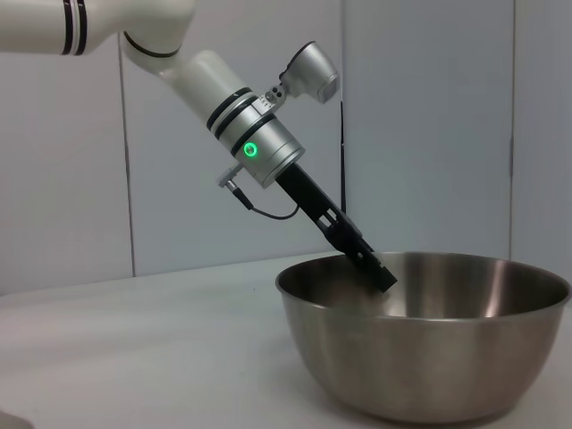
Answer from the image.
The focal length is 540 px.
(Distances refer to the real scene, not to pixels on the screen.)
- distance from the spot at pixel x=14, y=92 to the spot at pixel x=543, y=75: 26.4 in
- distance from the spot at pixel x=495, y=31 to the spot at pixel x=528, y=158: 6.5 in
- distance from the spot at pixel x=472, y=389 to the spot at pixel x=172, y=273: 23.5 in
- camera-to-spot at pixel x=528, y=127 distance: 26.0 in
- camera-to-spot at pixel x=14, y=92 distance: 28.7 in
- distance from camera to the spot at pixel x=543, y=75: 25.0 in
